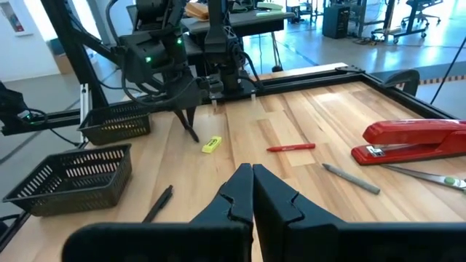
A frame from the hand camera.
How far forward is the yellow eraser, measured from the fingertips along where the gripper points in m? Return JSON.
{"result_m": 0.344}

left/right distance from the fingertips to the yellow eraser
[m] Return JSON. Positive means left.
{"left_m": 0.045}

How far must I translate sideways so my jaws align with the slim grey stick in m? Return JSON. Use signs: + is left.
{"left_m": -0.156}

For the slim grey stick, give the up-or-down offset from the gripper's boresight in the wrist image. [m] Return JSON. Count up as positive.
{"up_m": -0.130}

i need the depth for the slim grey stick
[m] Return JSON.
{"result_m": 0.360}

